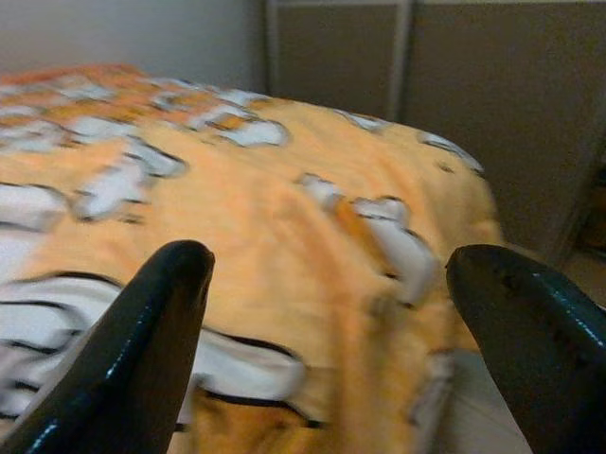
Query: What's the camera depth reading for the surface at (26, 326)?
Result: 28.0 cm
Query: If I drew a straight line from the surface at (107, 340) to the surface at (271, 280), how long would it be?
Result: 28.5 cm
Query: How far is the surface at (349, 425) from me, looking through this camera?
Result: 36.8 cm
